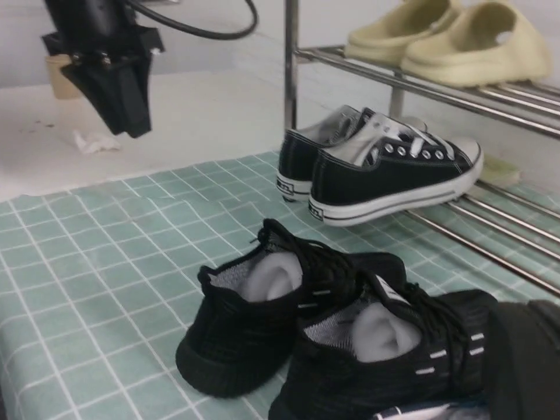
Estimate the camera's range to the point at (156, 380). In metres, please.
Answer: I'd estimate 0.476 m.
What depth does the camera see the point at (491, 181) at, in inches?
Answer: Depth: 35.9 in.
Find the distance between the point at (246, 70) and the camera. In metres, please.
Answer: It's roughly 1.834 m from the lens.
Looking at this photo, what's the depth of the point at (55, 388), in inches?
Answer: I'd say 18.3 in.
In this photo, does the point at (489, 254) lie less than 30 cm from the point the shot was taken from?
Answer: No.
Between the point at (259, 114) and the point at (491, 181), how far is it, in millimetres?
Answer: Straight line: 672 mm.
